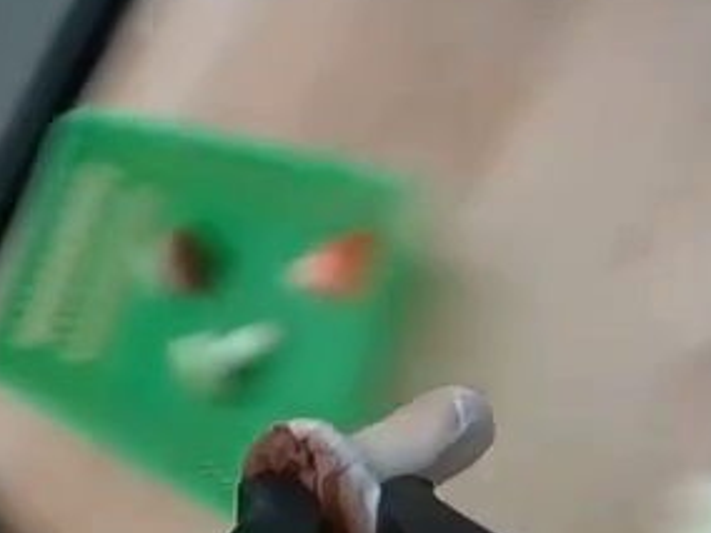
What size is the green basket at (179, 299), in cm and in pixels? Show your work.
Actual span: about 11.5 cm
Edge pixels: (151, 475), (246, 140)
Apparent span = sqrt((246 - 151)^2 + (475 - 140)^2) = 348 px
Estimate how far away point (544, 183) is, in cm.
27.2
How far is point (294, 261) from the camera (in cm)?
31.6
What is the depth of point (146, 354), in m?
0.346
